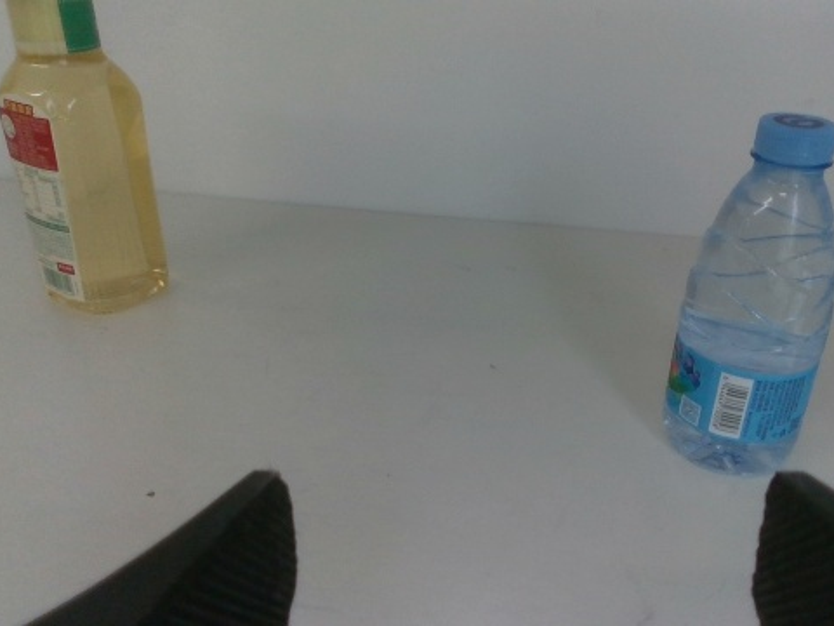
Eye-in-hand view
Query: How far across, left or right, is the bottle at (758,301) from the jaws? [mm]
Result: 109 right
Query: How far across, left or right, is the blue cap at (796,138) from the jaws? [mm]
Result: 114 right
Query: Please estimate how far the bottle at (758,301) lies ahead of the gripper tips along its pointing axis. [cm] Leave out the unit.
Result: 22.4
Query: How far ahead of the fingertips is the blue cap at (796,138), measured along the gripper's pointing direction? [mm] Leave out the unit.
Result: 218
